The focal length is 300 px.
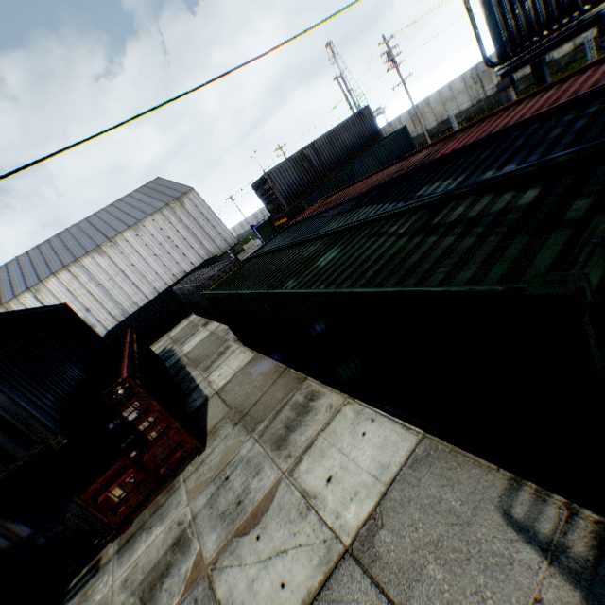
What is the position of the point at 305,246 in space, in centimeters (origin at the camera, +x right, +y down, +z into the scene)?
(9, -157, 847)

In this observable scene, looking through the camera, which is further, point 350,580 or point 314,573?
point 314,573

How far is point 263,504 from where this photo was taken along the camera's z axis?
5.86m

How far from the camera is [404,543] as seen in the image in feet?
13.2

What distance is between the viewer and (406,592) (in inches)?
142

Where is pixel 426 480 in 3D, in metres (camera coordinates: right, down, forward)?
(1.85, 2.65, 4.49)

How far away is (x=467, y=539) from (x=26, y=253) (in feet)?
187

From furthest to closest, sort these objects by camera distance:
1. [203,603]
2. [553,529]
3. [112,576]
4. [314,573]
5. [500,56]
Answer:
[500,56] → [112,576] → [203,603] → [314,573] → [553,529]

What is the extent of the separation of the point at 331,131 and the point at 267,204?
7.67 meters

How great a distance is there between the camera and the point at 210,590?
505 centimetres

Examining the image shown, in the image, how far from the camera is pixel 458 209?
4.34 metres

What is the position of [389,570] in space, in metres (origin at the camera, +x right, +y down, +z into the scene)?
(1.12, 3.43, 3.87)

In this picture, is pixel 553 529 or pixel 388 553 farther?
pixel 388 553

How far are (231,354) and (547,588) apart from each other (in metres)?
12.0

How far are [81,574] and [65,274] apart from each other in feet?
125

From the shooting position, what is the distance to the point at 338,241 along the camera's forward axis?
6824 mm

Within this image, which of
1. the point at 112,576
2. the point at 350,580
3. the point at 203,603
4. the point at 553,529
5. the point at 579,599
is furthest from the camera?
the point at 112,576

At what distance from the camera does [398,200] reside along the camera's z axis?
667 centimetres

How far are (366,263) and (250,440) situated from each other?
18.4 ft

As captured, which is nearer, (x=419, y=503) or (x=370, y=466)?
(x=419, y=503)

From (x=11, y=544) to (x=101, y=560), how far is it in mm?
1888

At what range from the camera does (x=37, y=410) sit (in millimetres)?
5676

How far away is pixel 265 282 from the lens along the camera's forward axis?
7734 mm
